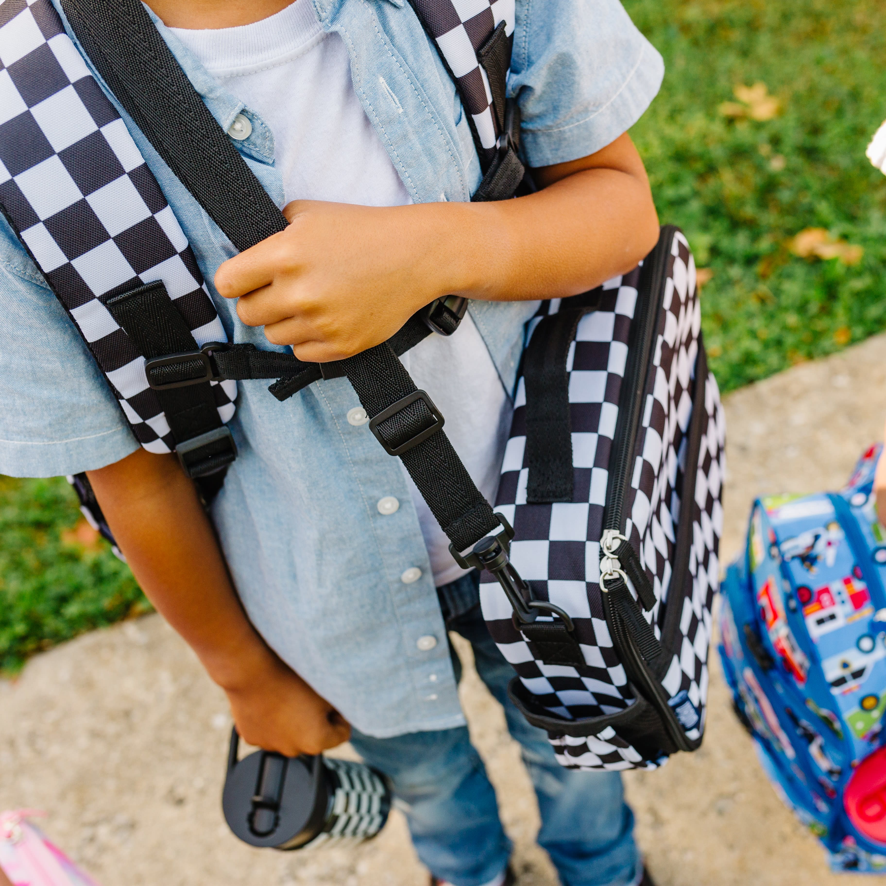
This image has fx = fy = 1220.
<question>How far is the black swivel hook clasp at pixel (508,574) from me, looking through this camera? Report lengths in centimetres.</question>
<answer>That's 53.4 centimetres.</answer>
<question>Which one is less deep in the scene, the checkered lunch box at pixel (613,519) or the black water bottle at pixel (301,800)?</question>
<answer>Looks like the checkered lunch box.</answer>
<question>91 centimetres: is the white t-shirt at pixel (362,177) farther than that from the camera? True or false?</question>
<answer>false</answer>
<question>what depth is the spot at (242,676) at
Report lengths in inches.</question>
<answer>Around 24.3 inches.</answer>
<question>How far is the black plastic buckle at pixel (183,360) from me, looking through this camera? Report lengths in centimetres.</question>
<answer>Close to 49.3 centimetres.</answer>
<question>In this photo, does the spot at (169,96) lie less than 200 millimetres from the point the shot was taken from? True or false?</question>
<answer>false</answer>
